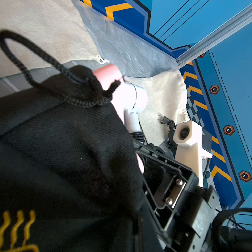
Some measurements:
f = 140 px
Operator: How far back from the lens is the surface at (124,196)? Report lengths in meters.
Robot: around 0.077 meters
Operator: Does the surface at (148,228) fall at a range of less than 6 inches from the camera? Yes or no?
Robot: yes
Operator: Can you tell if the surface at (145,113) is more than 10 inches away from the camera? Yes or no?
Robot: yes
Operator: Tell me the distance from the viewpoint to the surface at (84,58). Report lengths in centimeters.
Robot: around 32.6 centimeters
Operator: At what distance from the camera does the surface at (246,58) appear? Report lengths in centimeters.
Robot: around 57.1 centimeters
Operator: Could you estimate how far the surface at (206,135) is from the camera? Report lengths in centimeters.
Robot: around 19.2 centimeters
